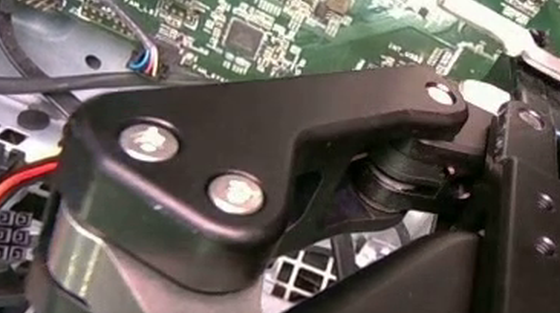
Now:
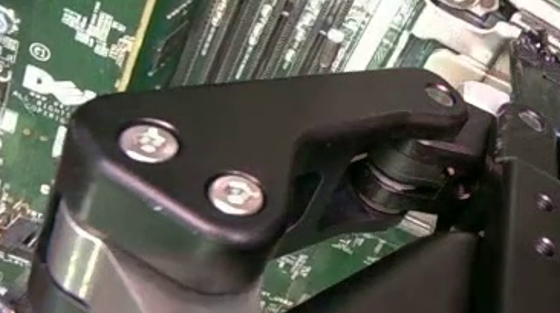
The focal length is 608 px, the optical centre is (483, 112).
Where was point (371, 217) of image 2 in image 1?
on the gripper
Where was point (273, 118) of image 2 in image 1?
on the gripper
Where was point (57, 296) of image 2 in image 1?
on the gripper
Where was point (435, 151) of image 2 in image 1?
on the gripper
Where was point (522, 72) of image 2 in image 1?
moved
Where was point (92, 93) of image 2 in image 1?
out of view
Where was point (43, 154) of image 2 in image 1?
out of view
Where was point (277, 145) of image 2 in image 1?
on the gripper
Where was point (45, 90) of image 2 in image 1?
out of view
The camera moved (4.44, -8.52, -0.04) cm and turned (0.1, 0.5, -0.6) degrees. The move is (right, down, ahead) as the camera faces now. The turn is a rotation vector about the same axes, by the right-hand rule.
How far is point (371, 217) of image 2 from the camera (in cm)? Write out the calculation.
In image 1: it moves with the camera, so can't triangulate
Depth by eye ~ 10.8 cm
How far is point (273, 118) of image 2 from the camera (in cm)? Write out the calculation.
In image 1: it moves with the camera, so can't triangulate
Depth by eye ~ 8.4 cm
